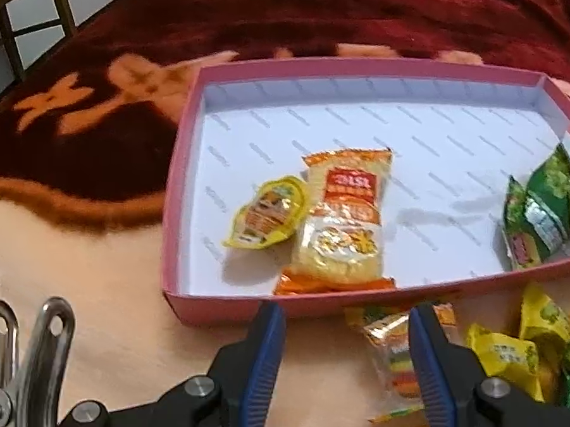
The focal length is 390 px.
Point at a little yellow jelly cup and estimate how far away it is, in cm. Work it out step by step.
Pixel: (268, 212)
Edge pixels: (244, 248), (303, 179)
Span in pixels = √((303 − 244)² + (248 − 179)²) = 91 px
Real span ≈ 4.4 cm
Depth = focal length × real span ÷ span in pixels = 390 × 4.4 ÷ 91 = 18.9 cm
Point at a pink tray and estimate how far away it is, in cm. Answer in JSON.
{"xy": [183, 174], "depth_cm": 18.8}
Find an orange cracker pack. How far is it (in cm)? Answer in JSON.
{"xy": [343, 224], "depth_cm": 17.5}
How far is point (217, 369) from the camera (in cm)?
8.5
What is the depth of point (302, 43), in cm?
33.8
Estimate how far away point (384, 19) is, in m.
0.426
